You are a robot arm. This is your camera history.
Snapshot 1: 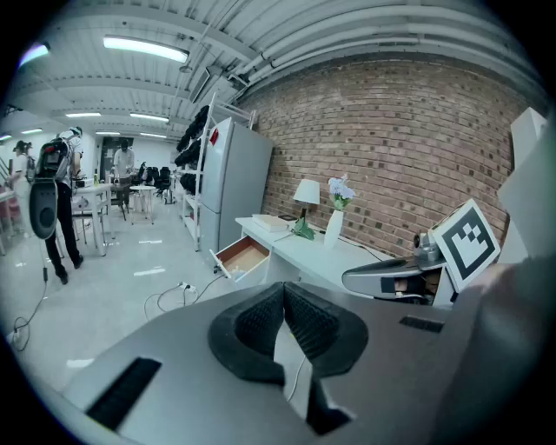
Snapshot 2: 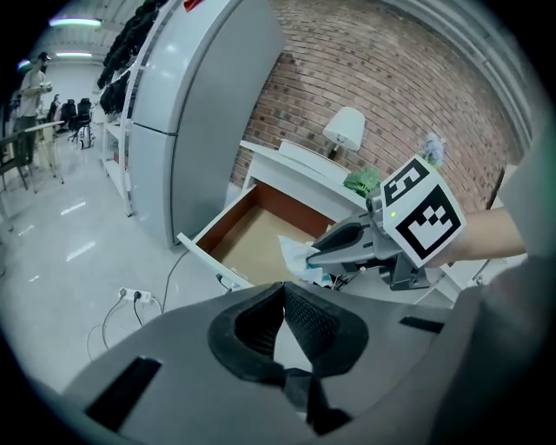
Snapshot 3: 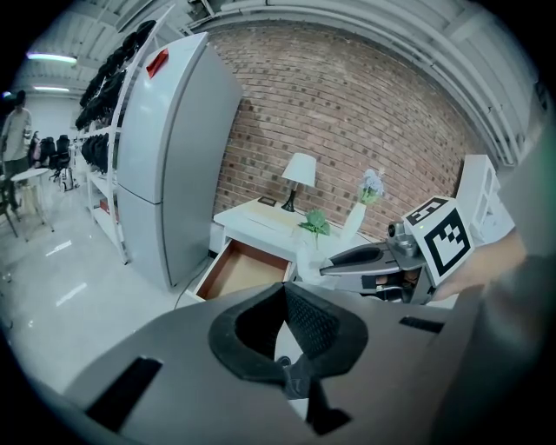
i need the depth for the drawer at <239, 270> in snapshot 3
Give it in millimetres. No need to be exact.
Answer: approx. 576 mm
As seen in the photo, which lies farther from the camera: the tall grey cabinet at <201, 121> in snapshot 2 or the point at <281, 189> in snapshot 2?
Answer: the tall grey cabinet at <201, 121> in snapshot 2
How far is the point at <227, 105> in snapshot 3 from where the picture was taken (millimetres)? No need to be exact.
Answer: approx. 665 mm
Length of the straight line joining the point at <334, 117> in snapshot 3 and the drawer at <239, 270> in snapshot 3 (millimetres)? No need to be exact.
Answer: approx. 1150 mm
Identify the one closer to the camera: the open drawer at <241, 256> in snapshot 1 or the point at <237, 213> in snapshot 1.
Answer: the open drawer at <241, 256> in snapshot 1
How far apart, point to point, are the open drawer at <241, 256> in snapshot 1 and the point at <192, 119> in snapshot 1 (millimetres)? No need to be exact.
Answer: approx. 4800 mm
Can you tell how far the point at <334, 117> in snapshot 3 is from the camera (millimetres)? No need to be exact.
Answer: approx. 764 mm
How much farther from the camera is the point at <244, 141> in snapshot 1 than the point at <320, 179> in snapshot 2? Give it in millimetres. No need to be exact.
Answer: 802 mm
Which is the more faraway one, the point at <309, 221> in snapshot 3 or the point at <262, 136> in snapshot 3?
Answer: the point at <262, 136> in snapshot 3
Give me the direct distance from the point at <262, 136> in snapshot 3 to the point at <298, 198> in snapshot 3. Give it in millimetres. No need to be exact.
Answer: approx. 549 mm
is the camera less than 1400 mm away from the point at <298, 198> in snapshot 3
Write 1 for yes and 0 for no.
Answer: 1
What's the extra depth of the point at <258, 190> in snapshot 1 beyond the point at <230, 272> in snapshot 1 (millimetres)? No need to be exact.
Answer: approx. 644 mm
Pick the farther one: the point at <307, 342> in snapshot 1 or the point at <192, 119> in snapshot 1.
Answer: the point at <192, 119> in snapshot 1
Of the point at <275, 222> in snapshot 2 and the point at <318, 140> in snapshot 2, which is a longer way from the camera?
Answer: the point at <318, 140> in snapshot 2
